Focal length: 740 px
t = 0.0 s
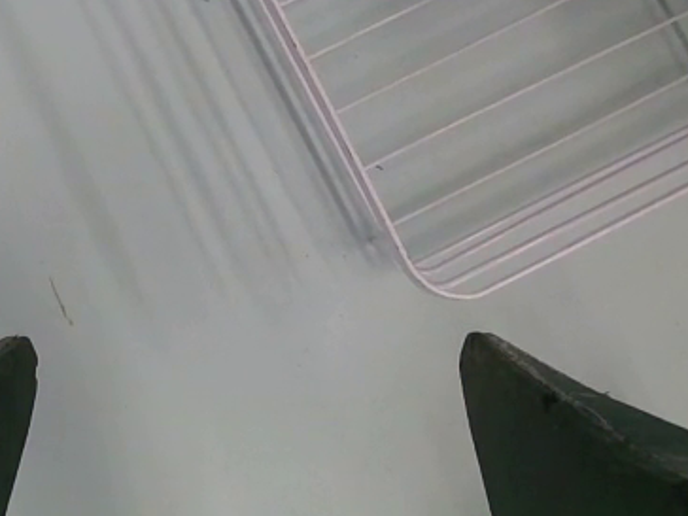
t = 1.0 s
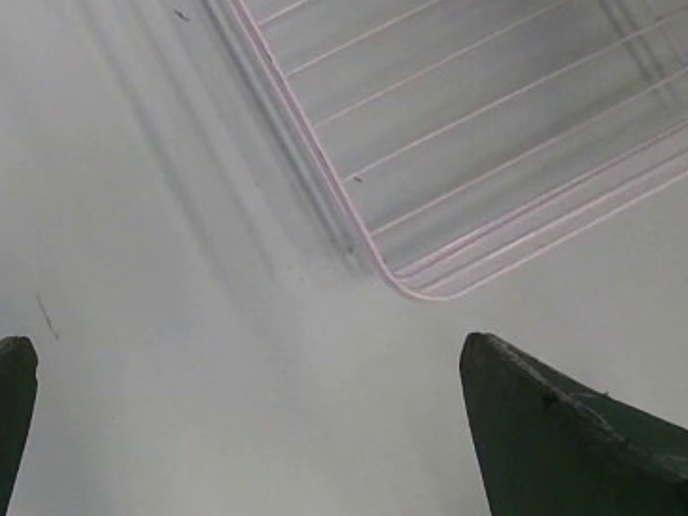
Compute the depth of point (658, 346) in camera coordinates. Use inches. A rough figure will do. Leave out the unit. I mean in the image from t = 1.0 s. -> 16
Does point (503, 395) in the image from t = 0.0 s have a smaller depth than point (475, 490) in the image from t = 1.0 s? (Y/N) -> Y
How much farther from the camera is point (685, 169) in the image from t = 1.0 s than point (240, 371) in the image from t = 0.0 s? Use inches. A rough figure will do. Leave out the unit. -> 2
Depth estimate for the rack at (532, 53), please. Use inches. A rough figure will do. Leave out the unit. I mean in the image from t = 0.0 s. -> 15
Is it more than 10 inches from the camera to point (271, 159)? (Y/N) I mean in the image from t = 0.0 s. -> Y
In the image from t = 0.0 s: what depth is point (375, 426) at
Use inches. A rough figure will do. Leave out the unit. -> 14
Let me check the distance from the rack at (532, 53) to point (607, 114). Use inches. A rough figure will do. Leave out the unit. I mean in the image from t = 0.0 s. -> 2
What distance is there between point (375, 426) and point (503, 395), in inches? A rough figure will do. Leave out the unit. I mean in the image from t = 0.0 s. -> 10
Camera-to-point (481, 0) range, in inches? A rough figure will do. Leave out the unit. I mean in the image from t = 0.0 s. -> 15
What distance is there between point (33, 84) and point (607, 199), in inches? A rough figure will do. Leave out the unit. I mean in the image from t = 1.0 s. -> 12
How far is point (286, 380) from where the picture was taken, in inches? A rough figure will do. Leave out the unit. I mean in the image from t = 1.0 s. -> 14
